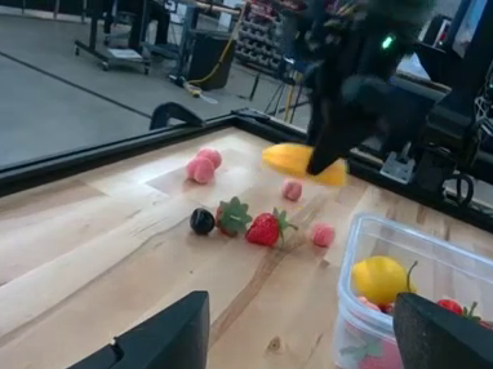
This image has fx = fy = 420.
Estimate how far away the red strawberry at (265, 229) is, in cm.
48.7
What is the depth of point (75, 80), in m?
3.186
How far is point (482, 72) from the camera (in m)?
0.601
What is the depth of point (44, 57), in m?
3.503
